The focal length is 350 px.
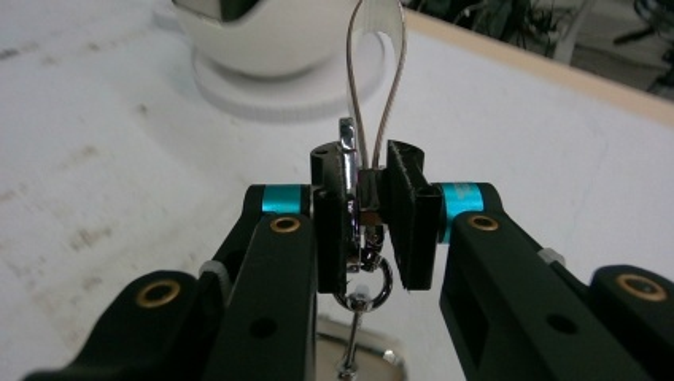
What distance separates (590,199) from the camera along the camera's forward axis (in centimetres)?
21.8

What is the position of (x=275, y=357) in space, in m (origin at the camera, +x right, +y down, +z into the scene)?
(-0.008, 0.022, 0.046)

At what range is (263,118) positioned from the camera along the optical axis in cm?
25.7

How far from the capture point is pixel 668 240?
0.20 m

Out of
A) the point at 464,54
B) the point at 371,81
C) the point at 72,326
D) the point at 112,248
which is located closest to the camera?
the point at 72,326

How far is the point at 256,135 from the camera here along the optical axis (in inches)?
9.72

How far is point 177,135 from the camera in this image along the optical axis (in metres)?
0.25

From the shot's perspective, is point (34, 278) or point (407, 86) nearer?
point (34, 278)

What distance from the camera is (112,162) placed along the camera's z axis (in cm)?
22.9

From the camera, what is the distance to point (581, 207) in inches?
8.41

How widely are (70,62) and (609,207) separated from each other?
438mm

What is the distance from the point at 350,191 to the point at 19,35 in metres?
0.42

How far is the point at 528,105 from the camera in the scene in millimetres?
277

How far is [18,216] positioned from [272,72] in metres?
0.18

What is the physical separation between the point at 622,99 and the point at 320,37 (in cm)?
25.7

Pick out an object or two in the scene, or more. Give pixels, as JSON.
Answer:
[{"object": "clear looped strap", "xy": [374, 88]}]

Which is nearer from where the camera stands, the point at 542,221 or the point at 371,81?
the point at 542,221

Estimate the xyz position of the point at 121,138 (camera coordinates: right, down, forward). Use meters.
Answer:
(-0.153, -0.036, 0.244)
